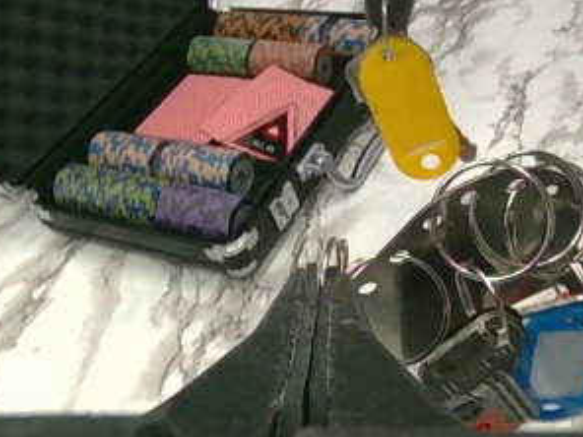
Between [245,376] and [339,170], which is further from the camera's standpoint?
[339,170]

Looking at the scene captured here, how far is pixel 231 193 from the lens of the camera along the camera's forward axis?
0.58 m

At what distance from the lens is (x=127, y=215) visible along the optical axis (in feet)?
1.93

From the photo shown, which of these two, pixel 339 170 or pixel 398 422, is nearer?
pixel 398 422

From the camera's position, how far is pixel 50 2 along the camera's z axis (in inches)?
26.94

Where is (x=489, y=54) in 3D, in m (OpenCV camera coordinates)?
(0.176, -0.146, 0.670)

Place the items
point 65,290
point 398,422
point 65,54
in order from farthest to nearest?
point 65,54, point 65,290, point 398,422

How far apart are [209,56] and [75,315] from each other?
0.28 metres

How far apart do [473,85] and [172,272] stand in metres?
0.29

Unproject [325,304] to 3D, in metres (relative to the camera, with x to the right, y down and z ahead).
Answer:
(0.006, 0.014, 0.128)

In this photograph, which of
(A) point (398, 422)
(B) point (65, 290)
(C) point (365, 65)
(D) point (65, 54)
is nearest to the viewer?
(A) point (398, 422)

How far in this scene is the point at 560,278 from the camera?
0.15 metres

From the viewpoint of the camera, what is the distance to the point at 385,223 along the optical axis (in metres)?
0.56

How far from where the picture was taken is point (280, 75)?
0.67 metres

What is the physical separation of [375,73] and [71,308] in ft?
1.37

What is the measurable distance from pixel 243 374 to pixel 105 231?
1.694ft

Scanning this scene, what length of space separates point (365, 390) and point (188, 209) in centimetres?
47.6

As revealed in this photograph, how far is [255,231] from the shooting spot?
21.17 inches

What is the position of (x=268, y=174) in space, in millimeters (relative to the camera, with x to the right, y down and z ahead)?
(-16, -34, 585)

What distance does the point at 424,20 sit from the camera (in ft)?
2.43

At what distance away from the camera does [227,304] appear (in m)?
0.54

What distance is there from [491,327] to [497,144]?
456 mm

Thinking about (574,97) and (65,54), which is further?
(65,54)
